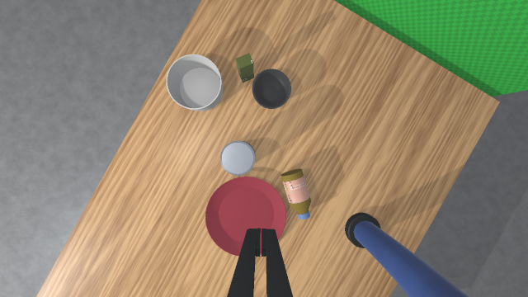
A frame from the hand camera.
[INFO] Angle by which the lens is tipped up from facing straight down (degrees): 3
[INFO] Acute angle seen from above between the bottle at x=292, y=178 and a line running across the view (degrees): 73
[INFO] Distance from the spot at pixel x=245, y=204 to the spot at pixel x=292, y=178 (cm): 15
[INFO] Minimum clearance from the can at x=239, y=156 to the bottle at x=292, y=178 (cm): 8
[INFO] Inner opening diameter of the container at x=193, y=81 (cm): 12
